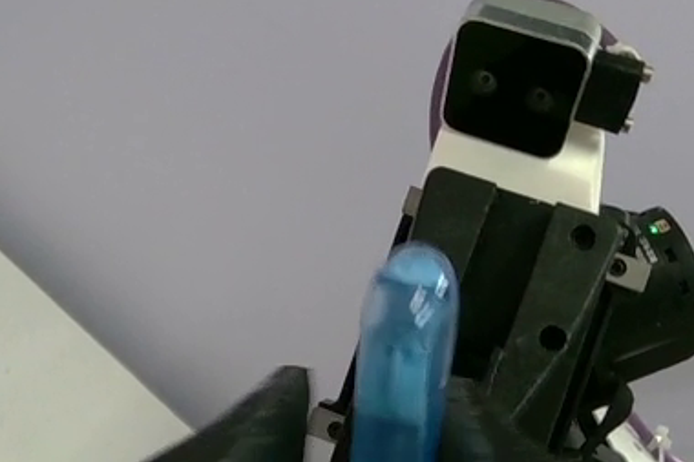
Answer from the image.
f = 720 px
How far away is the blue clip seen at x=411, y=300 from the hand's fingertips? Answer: approx. 2.1 inches
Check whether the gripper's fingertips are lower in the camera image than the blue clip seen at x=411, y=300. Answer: yes
